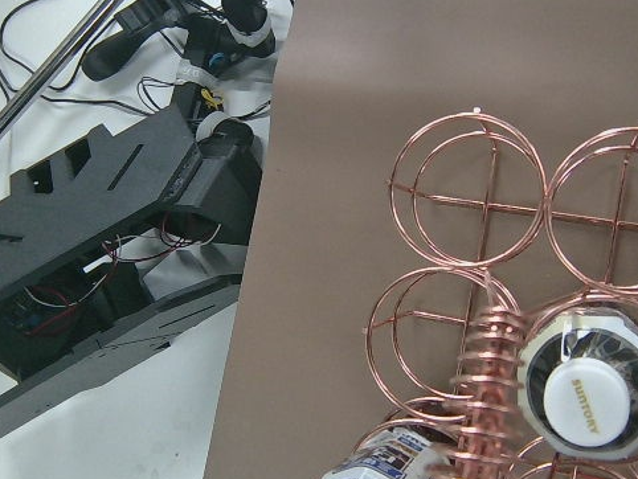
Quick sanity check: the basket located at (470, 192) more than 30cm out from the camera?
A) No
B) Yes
B)
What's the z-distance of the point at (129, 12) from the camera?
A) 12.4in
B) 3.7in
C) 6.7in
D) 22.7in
D)
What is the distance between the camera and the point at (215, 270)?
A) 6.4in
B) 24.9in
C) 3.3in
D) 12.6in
B)
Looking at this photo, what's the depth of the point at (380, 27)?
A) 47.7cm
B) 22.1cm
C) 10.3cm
A)
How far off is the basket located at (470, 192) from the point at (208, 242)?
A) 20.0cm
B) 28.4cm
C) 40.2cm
B)
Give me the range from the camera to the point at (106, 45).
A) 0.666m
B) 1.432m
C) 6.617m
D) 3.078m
A)
